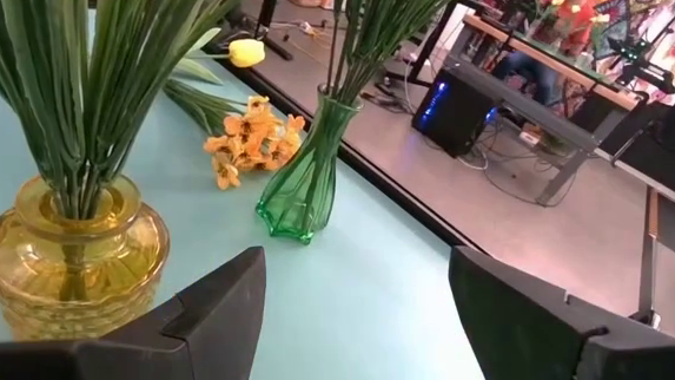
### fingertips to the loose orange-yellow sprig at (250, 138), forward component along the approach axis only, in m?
about 0.262 metres

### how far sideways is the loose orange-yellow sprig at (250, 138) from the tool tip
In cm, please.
8.7 centimetres to the left

